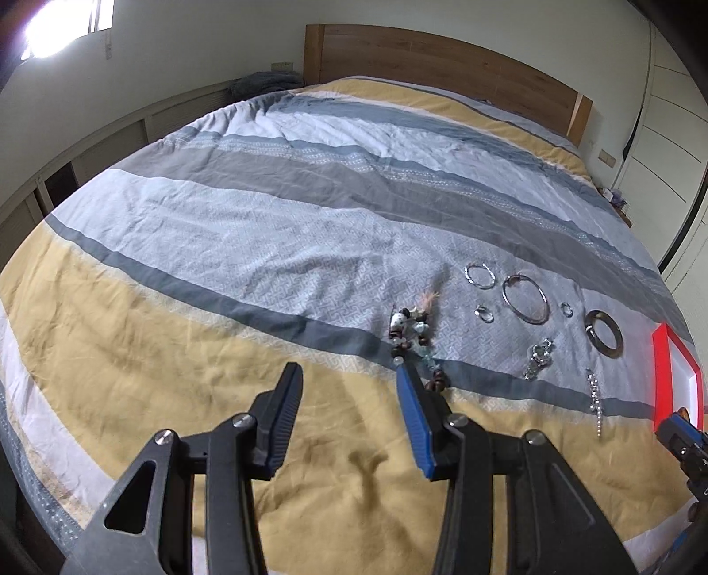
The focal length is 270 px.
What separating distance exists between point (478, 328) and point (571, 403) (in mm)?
132

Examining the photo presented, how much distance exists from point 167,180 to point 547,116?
6.263 ft

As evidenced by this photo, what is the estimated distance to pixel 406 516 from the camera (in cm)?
13.0

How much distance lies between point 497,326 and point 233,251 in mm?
282

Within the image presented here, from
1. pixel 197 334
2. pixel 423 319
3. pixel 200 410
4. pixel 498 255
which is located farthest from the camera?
pixel 498 255

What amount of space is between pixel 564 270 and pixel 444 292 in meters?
0.24

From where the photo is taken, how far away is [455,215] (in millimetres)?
362

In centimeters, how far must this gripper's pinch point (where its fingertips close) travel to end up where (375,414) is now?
6.9

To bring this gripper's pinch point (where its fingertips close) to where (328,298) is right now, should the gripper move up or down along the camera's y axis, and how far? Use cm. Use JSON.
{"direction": "up", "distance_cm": 3.4}

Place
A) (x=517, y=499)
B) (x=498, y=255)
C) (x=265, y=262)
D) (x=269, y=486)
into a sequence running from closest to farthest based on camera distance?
(x=517, y=499) → (x=269, y=486) → (x=265, y=262) → (x=498, y=255)

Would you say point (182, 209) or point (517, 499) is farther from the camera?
point (182, 209)

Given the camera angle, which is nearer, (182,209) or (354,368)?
(354,368)

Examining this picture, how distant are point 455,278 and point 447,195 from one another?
8.20 inches

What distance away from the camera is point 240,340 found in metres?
0.20

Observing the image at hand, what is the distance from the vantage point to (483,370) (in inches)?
8.10

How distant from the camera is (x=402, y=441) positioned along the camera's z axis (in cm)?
16.5

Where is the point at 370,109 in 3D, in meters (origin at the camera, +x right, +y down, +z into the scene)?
(0.078, -0.717, 0.857)

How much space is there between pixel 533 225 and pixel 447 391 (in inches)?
15.09

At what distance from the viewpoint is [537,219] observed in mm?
424

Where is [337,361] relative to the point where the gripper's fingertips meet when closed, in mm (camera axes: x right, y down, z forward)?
(-9, 14, 73)

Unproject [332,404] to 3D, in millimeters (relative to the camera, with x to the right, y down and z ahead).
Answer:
(-12, 75, 181)

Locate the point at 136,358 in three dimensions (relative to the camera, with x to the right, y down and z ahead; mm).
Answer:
(-183, 52, 175)

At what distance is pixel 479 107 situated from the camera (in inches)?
39.70

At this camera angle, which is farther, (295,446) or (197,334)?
(197,334)

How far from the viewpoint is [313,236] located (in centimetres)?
29.6

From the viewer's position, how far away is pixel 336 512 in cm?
12.9

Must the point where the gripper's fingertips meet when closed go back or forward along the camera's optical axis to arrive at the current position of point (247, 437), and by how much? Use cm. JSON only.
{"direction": "back", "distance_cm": 6.1}
